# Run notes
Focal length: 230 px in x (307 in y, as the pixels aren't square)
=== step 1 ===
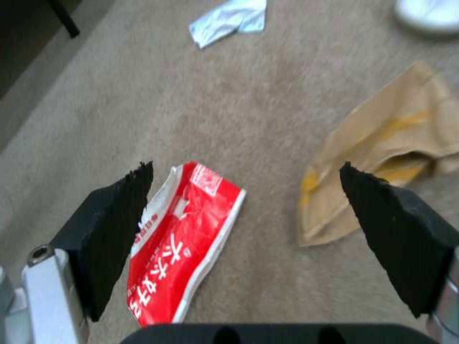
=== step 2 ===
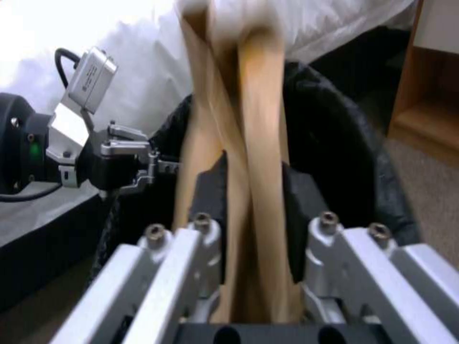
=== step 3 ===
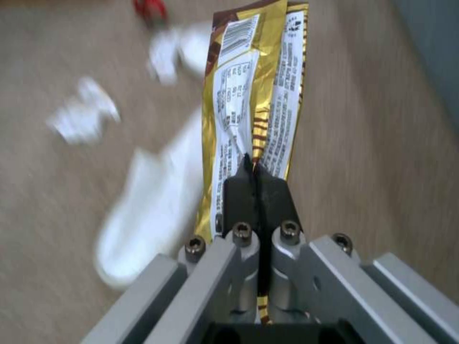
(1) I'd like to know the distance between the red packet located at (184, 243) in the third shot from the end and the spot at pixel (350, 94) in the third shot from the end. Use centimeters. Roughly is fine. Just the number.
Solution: 27
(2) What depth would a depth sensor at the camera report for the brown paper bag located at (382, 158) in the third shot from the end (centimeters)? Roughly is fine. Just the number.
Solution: 23
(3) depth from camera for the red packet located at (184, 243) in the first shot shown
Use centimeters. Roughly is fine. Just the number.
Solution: 27
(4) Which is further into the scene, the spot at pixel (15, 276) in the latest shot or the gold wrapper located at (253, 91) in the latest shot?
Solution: spot at pixel (15, 276) in the latest shot
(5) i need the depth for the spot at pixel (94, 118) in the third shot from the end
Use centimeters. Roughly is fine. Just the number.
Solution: 45
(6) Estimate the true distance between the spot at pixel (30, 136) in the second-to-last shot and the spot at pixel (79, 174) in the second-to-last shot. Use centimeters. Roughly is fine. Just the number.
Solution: 4
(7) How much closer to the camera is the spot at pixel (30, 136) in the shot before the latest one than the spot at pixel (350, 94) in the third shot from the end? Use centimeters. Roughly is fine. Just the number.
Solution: 13
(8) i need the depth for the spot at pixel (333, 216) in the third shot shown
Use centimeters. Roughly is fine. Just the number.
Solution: 33
